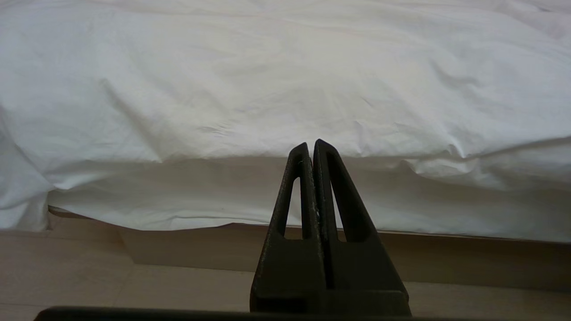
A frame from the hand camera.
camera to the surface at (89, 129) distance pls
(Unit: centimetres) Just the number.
39.0
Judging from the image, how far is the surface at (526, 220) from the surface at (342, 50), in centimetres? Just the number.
44.0
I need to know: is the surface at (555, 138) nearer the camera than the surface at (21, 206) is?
yes
